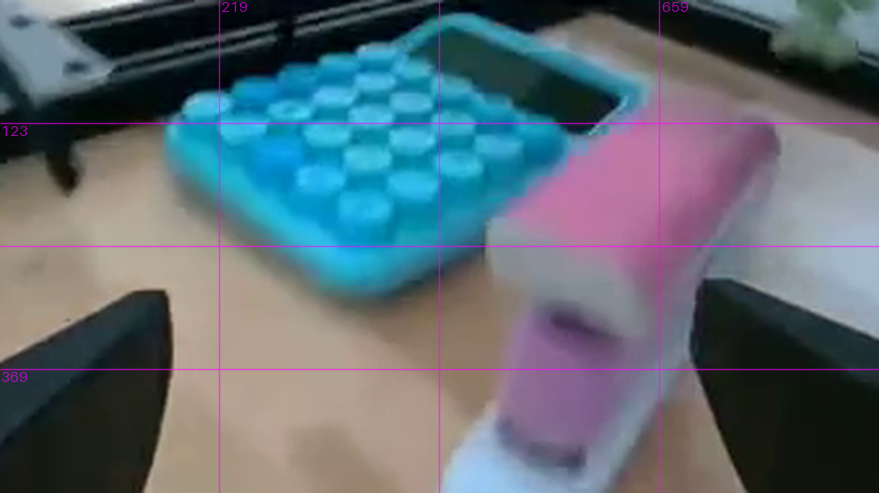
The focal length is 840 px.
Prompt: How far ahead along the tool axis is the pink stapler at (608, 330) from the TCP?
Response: For the fingertips to be even with the pink stapler at (608, 330), the arm must advance 1.5 inches.

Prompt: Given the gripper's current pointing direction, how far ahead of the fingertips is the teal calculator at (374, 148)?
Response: Ignoring sideways offset, the teal calculator at (374, 148) is ahead of the fingertips along the approach axis by 6.2 inches.

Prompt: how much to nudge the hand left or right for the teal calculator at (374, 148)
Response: Compared with the fingertips, the teal calculator at (374, 148) sits off to the side by 0.2 inches to the left.

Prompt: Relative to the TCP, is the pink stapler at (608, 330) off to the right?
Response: yes

